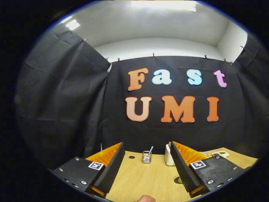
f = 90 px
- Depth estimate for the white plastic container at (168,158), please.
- Approximately 485 millimetres.
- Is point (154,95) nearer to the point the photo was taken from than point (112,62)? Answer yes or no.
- yes
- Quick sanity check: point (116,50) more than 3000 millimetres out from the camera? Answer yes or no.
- no
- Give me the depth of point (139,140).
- It's 880 millimetres away.
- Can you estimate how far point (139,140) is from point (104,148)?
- Roughly 450 millimetres.
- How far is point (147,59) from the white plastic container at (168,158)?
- Best guess: 1318 millimetres.
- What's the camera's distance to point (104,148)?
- Point (104,148) sits about 913 millimetres away.
